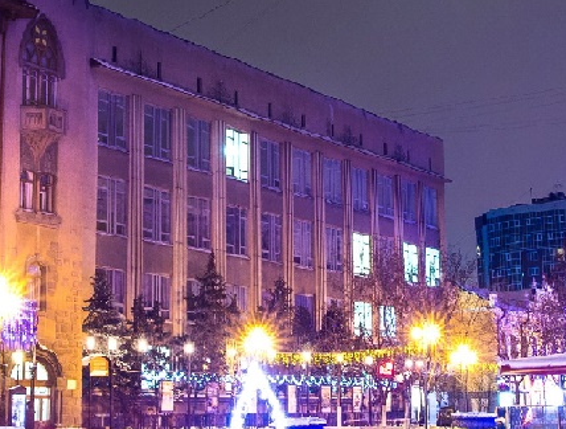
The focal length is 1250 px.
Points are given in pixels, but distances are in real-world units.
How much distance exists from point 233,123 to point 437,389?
20567mm

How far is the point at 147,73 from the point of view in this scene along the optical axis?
188ft

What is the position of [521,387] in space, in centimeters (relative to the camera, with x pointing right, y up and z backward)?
(1347, -973, -7303)

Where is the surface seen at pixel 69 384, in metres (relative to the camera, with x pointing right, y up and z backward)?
(-8.40, -6.67, -49.21)

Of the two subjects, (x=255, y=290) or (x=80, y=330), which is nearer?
(x=80, y=330)

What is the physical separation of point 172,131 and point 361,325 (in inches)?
696

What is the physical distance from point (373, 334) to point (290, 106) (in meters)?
13.5

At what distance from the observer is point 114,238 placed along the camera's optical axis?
5442 centimetres

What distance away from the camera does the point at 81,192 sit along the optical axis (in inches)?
2023

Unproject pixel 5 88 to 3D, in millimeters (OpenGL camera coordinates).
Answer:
(-10729, 4873, -47658)

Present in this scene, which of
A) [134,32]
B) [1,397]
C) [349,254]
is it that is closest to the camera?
[1,397]

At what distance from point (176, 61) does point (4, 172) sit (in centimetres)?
1476

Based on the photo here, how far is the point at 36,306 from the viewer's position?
47.0 meters

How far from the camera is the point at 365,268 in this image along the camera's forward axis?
73.6m

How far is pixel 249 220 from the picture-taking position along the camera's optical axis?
63.4 metres

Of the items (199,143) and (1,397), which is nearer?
(1,397)

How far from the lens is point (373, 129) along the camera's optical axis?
249 ft

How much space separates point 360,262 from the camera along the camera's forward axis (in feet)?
240

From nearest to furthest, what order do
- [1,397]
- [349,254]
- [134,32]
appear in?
1. [1,397]
2. [134,32]
3. [349,254]

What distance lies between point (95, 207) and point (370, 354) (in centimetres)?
1361

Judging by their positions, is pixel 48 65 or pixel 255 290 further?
pixel 255 290

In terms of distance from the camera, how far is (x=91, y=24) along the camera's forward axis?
5384 cm

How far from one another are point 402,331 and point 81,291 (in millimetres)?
26488
